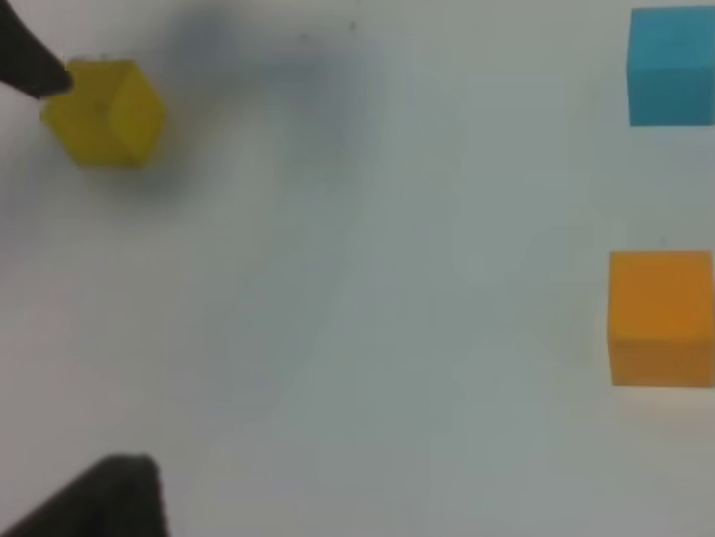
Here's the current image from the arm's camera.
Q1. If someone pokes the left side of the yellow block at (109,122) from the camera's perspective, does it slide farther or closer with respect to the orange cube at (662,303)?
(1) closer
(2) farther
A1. (1)

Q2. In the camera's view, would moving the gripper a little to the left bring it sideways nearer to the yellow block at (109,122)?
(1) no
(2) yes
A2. (2)

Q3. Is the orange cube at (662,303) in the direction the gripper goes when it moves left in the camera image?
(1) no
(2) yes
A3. (1)

